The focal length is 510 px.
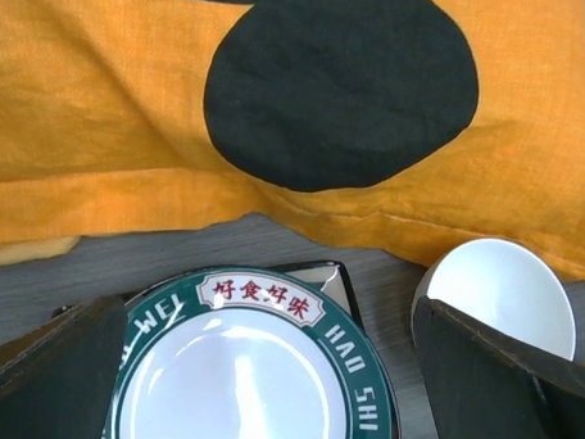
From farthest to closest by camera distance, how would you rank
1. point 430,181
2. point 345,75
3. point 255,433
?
point 430,181 > point 255,433 > point 345,75

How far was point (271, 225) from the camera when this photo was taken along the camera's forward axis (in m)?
0.40

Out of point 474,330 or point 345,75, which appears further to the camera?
point 345,75

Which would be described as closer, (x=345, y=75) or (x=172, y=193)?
(x=345, y=75)

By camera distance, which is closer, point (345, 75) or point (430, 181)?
point (345, 75)

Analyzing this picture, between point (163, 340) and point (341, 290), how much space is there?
0.441 ft

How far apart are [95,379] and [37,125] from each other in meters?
0.20

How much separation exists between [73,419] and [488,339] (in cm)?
9.2

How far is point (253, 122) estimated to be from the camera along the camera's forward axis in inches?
11.45

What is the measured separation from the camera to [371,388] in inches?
13.19

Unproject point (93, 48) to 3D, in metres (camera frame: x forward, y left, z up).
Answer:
(0.252, 0.099, 0.085)

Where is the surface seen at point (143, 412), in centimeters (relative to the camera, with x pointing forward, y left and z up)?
(30.5, 9.3, -12.1)

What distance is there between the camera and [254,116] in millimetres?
290

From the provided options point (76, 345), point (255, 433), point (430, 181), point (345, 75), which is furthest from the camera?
point (430, 181)

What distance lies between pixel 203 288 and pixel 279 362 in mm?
73

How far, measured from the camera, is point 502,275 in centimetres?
38.6

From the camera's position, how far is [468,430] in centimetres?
10.8

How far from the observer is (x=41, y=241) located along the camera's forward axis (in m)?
0.33

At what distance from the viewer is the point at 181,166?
1.119ft

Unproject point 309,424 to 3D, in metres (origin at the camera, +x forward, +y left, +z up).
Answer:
(0.331, -0.012, -0.137)

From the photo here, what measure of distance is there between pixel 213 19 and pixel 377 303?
9.48 inches

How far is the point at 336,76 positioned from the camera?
0.30m

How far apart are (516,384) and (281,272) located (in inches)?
10.18
